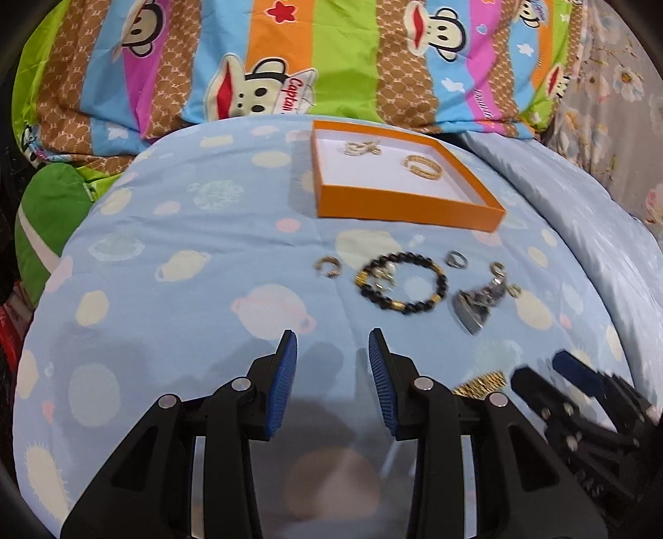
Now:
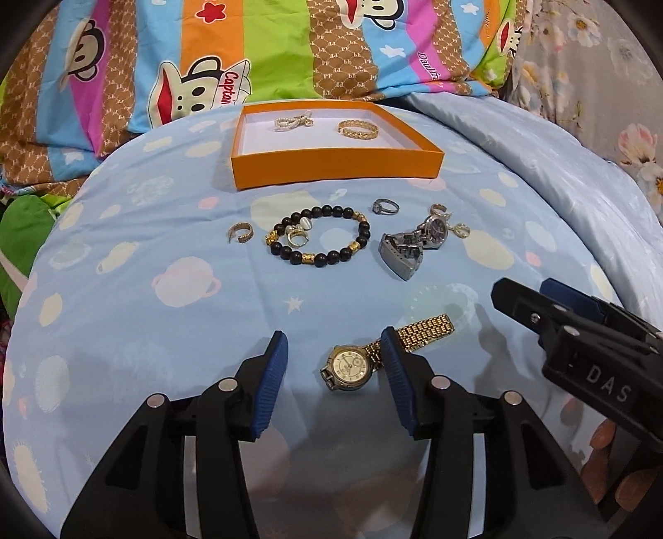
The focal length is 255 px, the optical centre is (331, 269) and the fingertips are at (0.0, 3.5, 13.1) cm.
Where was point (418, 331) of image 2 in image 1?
[482, 384]
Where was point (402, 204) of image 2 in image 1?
[470, 259]
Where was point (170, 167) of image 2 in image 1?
[237, 173]
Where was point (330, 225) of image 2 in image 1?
[412, 273]
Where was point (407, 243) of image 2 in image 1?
[477, 300]
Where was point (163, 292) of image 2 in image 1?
[248, 321]
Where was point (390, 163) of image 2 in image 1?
[459, 215]
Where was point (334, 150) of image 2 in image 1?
[416, 197]
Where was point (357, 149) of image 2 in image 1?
[435, 198]
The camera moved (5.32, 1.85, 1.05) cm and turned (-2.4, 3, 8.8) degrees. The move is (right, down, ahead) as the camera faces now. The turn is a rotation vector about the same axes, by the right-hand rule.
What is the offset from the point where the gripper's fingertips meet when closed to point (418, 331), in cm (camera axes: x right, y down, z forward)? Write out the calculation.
Match in image 1: (482, 384)
Lens distortion: too large to triangulate
Depth ≈ 13.1 cm
Right of the camera ≈ 4.8 cm
Down from the camera ≈ 3.4 cm
From the fingertips = (right, down, depth) - fingertips = (4.8, 3.4, 13.1) - (0.0, 3.5, 13.1) = (4.8, -0.1, 0.0) cm
If I closed now, would that point be between the fingertips? maybe
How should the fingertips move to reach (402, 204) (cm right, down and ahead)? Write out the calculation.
Match in image 1: (470, 259)
Lens distortion: too large to triangulate
Depth ≈ 20.9 cm
Right of the camera ≈ 6.2 cm
Down from the camera ≈ -5.6 cm
From the fingertips = (right, down, depth) - fingertips = (6.2, -5.6, 20.9) - (0.0, 3.5, 13.1) = (6.2, -9.1, 7.8) cm
If I closed now, would that point be between the fingertips? no
